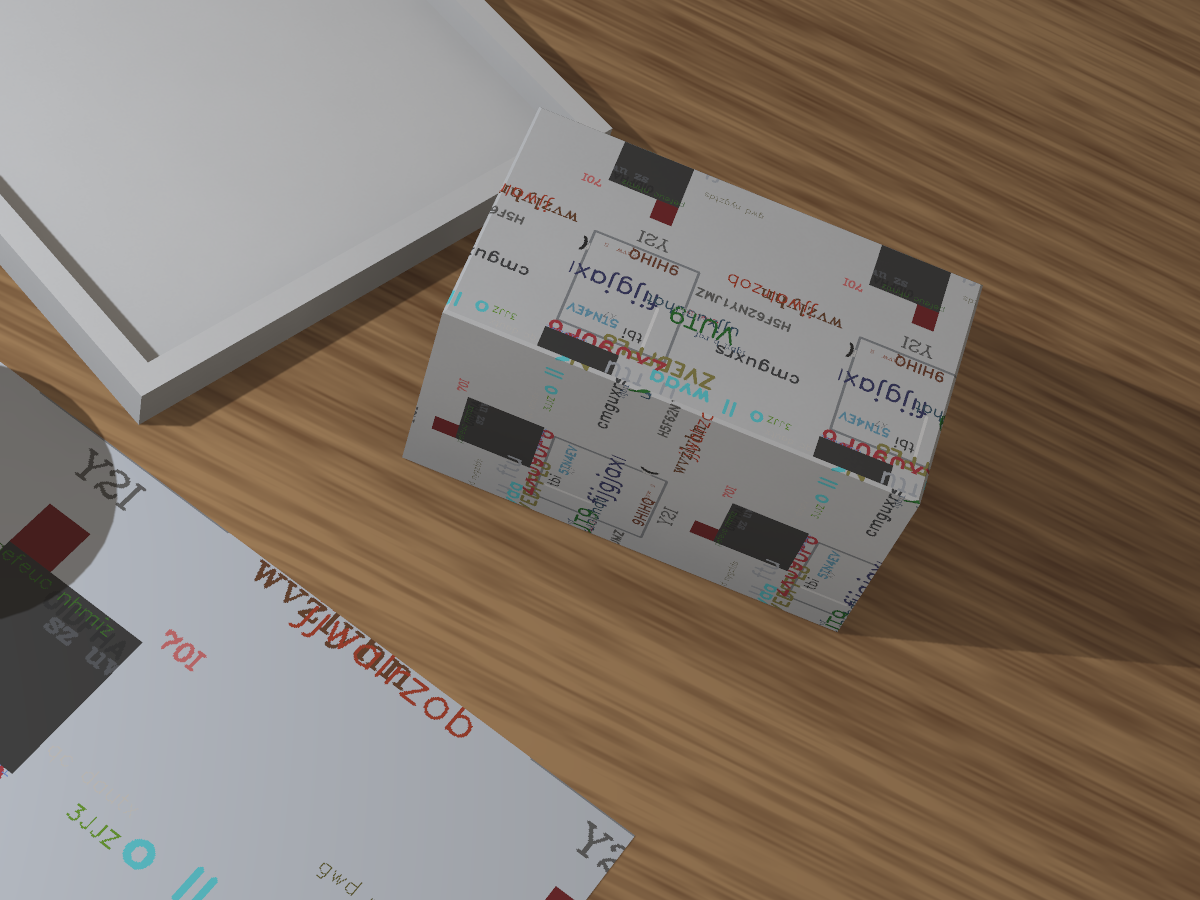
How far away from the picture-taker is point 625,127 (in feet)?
2.30

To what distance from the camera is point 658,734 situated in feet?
1.94

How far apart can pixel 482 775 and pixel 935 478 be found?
16.6cm

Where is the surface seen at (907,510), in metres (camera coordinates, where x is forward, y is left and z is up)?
(0.567, -0.076, -0.015)

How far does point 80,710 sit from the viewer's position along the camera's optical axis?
1.834 feet

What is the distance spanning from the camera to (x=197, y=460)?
604 mm

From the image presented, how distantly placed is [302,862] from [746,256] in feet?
0.62

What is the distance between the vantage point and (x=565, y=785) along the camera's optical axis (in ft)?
1.89

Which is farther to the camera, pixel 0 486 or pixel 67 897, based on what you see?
pixel 0 486

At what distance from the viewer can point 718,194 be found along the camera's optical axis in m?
0.60

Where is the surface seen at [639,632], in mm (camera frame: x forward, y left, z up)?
(606, -10, -48)

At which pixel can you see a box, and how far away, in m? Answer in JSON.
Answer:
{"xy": [693, 371], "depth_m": 0.569}

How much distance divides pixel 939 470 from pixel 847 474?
0.327 feet

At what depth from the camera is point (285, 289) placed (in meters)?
0.62

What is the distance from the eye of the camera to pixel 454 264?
0.66 m

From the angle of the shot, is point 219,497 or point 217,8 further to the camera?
point 217,8

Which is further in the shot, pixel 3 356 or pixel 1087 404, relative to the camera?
pixel 1087 404

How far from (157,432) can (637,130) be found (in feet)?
0.60
